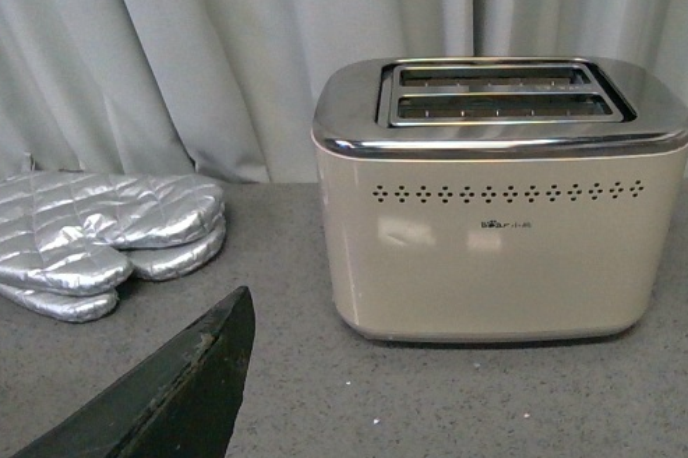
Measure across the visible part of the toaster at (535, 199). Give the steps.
True size ≈ 23.4 cm
Endpoints: (321, 199), (674, 199)
Size in the image = 674 - 321 = 353 px
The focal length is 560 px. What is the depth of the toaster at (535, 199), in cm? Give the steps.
Depth = focal length * true size / size in the image = 560 * 23.4 / 353 = 37.1 cm
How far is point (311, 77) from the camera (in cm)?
57.5
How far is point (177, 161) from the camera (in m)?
0.61
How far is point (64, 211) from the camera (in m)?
0.53
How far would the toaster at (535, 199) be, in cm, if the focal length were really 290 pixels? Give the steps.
Depth = focal length * true size / size in the image = 290 * 23.4 / 353 = 19.2 cm
